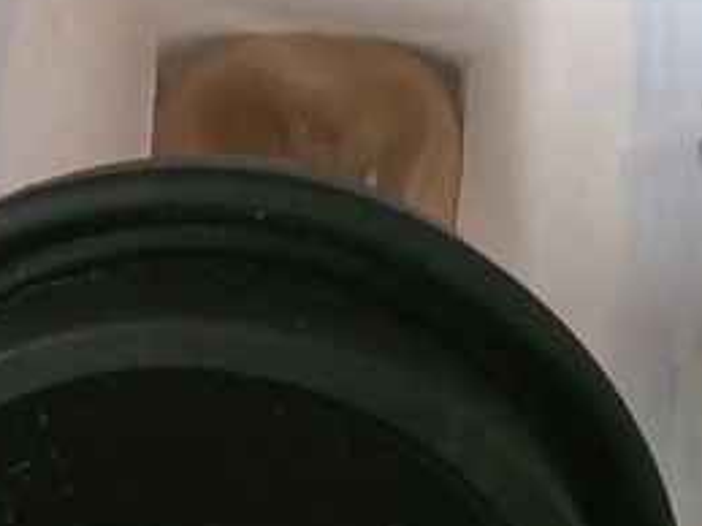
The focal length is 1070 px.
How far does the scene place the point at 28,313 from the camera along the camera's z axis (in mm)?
79

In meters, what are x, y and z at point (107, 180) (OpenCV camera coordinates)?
(-0.020, -0.007, 0.088)

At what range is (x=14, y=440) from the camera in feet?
0.252

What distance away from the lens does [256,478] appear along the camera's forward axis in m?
0.080

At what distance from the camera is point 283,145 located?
38.5 cm

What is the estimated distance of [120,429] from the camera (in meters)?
0.078

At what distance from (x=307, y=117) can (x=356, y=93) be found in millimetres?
19

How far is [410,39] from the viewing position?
0.370 metres

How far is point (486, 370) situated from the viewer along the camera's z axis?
0.094 meters

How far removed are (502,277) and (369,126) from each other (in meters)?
0.293

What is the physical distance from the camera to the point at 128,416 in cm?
7.8

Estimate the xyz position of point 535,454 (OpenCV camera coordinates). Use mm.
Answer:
(14, 15, 84)

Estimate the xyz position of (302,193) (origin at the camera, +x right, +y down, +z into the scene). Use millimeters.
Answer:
(-4, -6, 88)

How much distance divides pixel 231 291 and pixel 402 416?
0.053 feet

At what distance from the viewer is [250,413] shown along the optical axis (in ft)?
0.258
